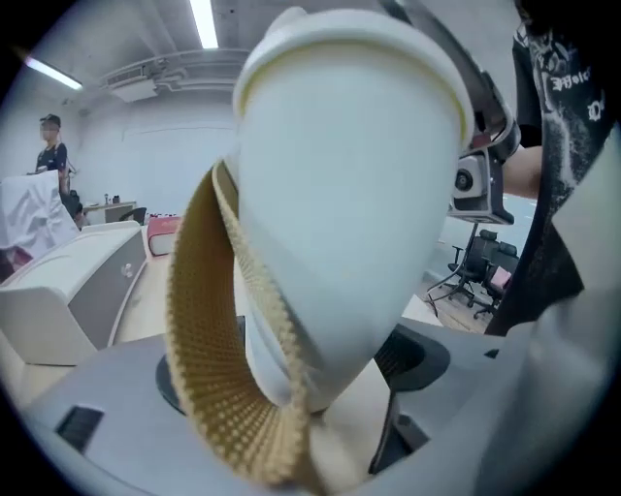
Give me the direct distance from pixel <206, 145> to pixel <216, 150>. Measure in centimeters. 23.8 centimeters
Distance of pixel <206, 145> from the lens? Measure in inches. 80.6 inches
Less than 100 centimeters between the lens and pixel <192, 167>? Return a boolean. false
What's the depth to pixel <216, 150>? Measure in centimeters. 214.8 centimeters
